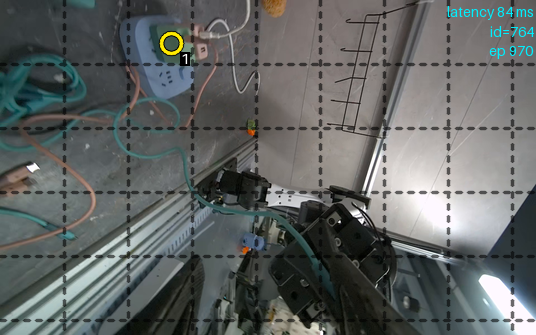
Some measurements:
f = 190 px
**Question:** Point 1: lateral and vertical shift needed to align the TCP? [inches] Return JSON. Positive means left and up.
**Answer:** {"left_in": 4.7, "up_in": 4.1}

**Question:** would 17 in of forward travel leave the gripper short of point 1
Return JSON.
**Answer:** {"value": false}

